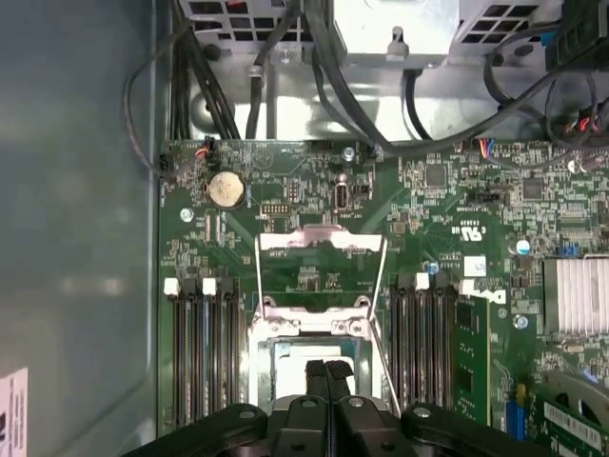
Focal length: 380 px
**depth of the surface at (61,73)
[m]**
~0.131 m.

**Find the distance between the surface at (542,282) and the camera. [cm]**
~22.1 cm.

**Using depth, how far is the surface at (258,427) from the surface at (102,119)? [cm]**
~13.8 cm.

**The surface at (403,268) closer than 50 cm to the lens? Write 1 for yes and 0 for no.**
1

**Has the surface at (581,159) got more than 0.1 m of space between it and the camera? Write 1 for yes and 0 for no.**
1

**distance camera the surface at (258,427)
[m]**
~0.102 m.

